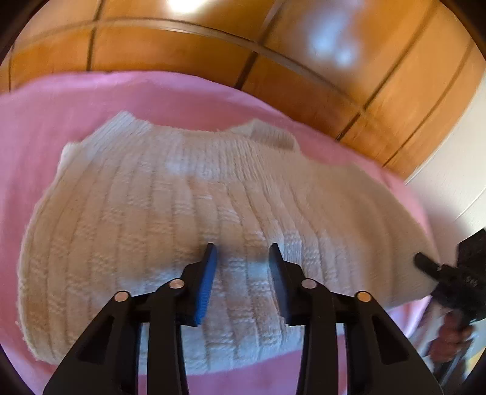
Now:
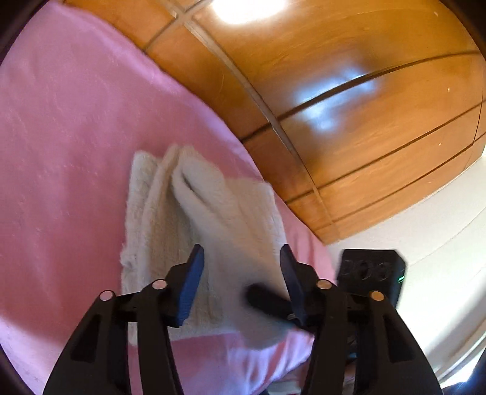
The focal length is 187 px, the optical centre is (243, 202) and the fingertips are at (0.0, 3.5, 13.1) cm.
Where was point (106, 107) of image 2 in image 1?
[40, 132]
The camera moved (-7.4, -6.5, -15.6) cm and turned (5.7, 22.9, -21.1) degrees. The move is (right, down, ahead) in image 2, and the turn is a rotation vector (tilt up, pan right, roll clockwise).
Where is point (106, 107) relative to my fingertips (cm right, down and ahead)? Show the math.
Same point in image 1: (40, 132)
Lens distortion: too large to triangulate
Depth: about 18.6 cm
Right of the camera: about -19.2 cm
Down from the camera: about -13.4 cm
From the fingertips = (right, down, depth) - fingertips = (-19.2, -13.4, 18.6) - (0.0, 3.5, 13.1) = (-19.2, -16.9, 5.5) cm
Between the fingers? no
